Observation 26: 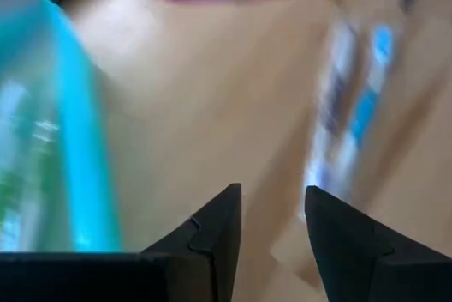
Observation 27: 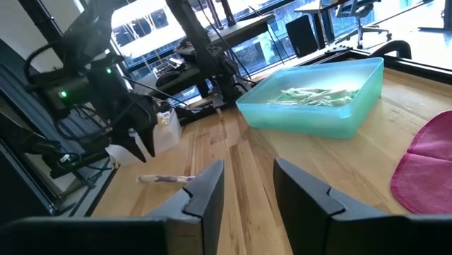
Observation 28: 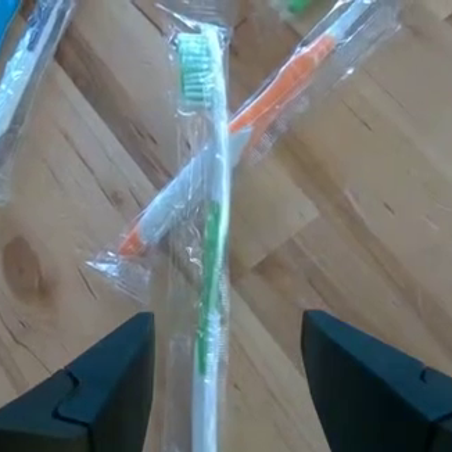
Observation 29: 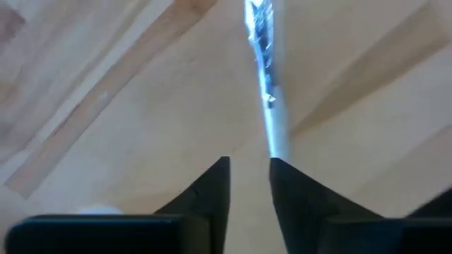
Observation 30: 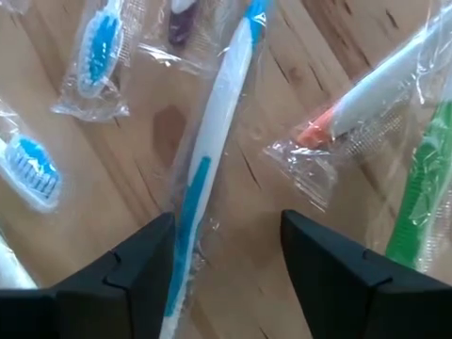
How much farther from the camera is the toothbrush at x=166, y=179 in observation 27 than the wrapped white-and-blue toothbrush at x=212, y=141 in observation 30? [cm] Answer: 36
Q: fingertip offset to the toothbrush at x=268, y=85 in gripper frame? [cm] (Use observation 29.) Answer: right 2, then up 3, then forward 5
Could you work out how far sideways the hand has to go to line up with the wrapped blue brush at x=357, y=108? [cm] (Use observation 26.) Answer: right 9
